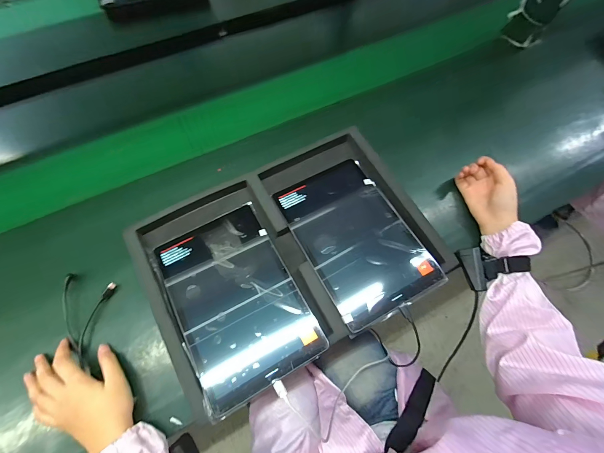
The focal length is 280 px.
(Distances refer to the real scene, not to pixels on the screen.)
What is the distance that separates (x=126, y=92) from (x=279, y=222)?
0.870 meters

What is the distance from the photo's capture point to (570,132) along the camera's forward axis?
63.1cm

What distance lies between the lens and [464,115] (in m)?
0.856

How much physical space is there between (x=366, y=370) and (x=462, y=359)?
76.8 cm

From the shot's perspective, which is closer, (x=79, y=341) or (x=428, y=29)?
(x=79, y=341)

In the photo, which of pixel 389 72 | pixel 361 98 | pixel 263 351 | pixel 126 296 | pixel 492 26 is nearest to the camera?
pixel 263 351

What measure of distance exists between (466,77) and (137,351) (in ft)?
3.272

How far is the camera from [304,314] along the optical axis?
40.0cm

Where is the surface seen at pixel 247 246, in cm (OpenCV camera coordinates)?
(-8.7, 3.2, 44.3)

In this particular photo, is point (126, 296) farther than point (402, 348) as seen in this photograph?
No

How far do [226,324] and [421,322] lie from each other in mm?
1006

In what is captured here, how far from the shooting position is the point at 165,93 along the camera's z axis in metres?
1.032

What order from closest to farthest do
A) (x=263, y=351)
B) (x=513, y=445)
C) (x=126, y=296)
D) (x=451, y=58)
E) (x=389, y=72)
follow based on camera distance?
(x=513, y=445), (x=263, y=351), (x=126, y=296), (x=451, y=58), (x=389, y=72)

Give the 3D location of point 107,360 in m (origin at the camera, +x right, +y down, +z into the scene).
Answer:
(-0.263, 0.181, 0.378)

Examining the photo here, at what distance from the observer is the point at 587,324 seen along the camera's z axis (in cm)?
130.0

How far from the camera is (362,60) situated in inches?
40.77

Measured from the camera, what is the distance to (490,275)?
452 mm

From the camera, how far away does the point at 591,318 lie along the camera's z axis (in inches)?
50.67

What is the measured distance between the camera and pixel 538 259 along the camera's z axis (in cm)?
129.9

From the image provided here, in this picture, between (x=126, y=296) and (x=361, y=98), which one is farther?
(x=361, y=98)

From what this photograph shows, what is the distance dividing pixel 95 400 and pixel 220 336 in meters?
0.161

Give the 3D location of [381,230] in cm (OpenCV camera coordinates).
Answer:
(12.6, 0.6, 45.8)

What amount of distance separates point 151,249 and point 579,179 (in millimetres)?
806
